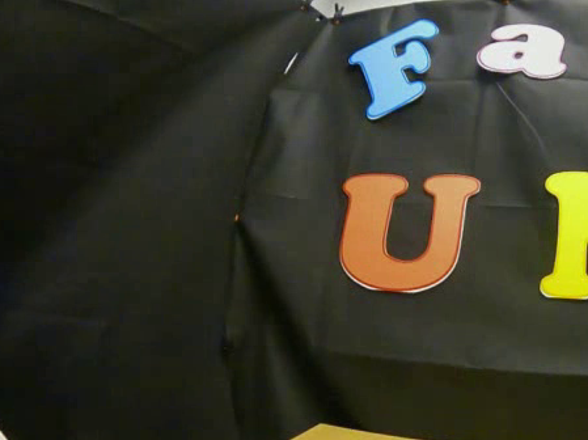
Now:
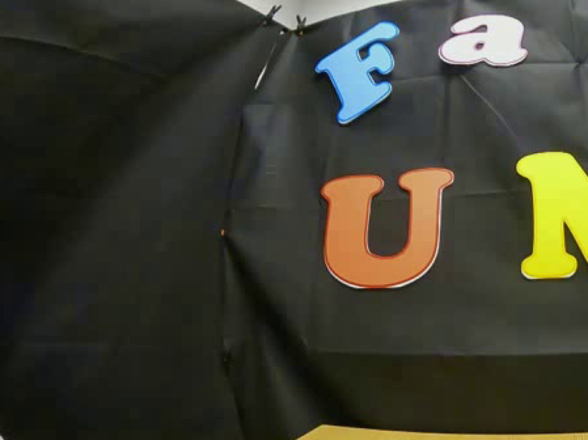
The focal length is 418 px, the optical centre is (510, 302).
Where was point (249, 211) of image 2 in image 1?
[267, 200]
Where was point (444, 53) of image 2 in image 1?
[482, 58]
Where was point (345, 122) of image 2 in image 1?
[373, 118]
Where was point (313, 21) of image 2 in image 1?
[350, 11]
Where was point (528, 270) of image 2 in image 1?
[547, 288]
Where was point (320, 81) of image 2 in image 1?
[352, 73]
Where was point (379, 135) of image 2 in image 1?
[407, 135]
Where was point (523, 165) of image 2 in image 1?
[551, 182]
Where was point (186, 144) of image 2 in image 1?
[210, 124]
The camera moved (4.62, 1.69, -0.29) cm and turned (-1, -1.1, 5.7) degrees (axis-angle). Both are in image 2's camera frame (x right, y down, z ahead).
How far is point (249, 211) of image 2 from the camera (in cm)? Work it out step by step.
Match in image 1: (267, 200)
Lens distortion: too large to triangulate
Depth by eye ≈ 79.2 cm
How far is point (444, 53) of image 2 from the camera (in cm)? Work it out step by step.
Match in image 1: (482, 58)
Lens distortion: too large to triangulate
Depth by eye ≈ 84.9 cm
